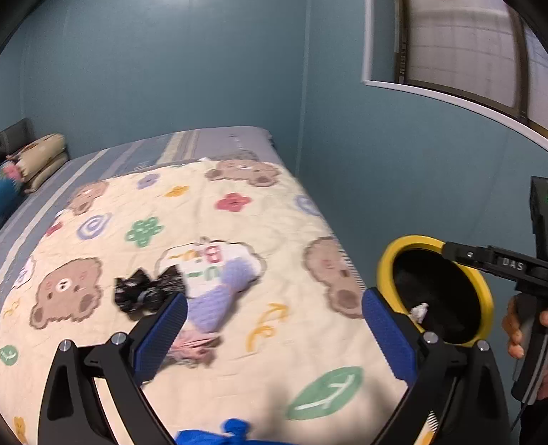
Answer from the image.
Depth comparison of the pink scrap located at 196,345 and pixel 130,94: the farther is pixel 130,94.
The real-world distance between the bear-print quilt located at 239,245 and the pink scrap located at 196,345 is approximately 211 mm.
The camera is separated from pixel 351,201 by 1040 mm.
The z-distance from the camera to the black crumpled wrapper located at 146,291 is 289 mm.
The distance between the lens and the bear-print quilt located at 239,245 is 409 mm.
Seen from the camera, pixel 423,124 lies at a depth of 510 mm.
